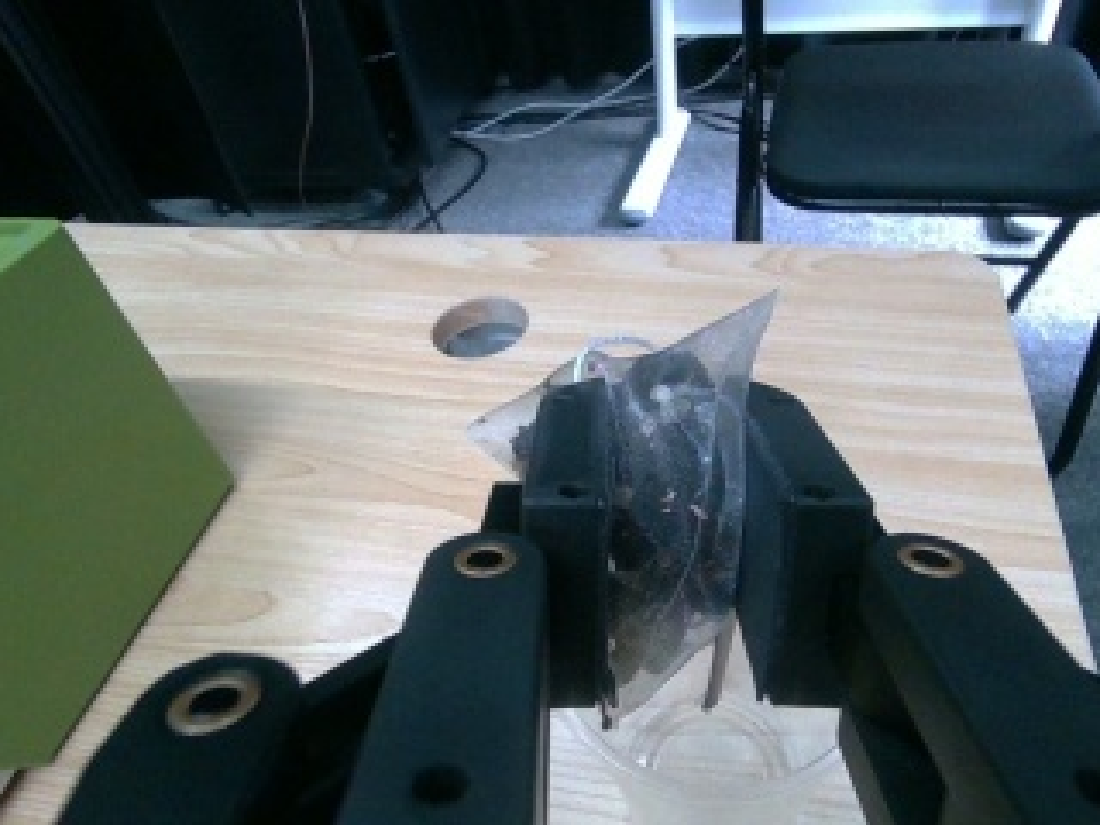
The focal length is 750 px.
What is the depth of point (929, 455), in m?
0.289
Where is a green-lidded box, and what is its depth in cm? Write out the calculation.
Pixel: (46, 479)
Endpoints: (46, 221), (46, 761)
Size in the image = 761 - 221 = 540 px
Real size ≈ 17.1 cm
Depth = focal length * real size / size in the image = 750 * 17.1 / 540 = 23.8 cm
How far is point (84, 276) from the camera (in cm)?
24.0
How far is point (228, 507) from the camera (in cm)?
31.2
